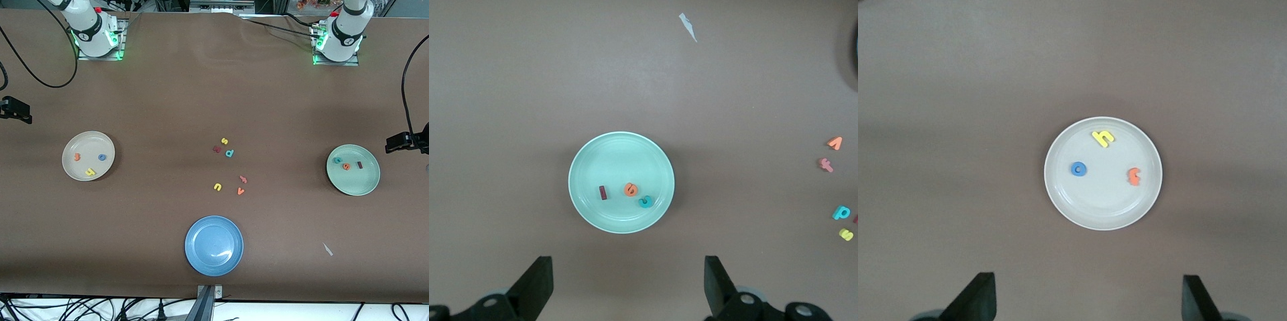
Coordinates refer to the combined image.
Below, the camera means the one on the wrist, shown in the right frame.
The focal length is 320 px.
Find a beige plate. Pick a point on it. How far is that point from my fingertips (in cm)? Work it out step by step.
Where the fingertips would meet: pixel (1091, 281), depth: about 16.4 cm
Beige plate: pixel (1103, 203), depth: about 56.9 cm
Ahead = object depth - fingertip depth = 56.9 - 16.4 = 40.5 cm
Right of the fingertips: about -0.5 cm
Down from the fingertips: about 0.6 cm
Straight-line distance = sqrt(ahead^2 + right^2 + down^2) = sqrt(40.5^2 + (-0.5)^2 + 0.6^2) = 40.5 cm
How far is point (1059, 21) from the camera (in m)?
0.504
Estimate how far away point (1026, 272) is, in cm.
61.3
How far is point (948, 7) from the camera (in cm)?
50.4
